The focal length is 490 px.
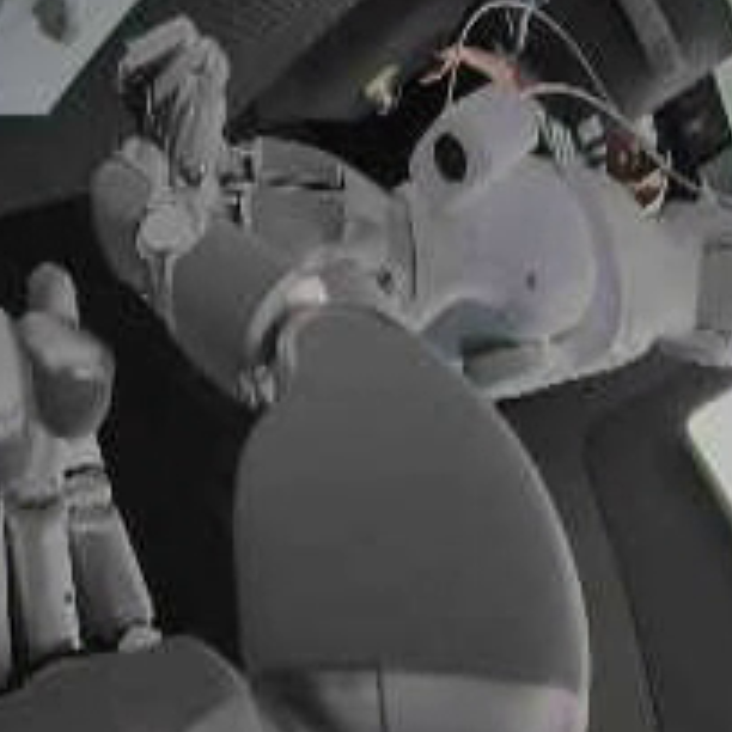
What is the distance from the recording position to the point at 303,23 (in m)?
0.543

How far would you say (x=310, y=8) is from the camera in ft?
1.684

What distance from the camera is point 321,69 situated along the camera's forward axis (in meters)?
1.299

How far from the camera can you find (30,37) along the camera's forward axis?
19.6 centimetres

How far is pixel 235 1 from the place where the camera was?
0.369 metres

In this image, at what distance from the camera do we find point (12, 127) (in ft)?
0.838

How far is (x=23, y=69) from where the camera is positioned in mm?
213

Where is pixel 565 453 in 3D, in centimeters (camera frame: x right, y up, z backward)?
(101.1, -33.4, -242.2)

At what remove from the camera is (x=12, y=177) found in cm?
30.9

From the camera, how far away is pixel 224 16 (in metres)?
0.375

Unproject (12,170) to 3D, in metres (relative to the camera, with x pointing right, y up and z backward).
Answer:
(-0.271, 0.132, -0.299)
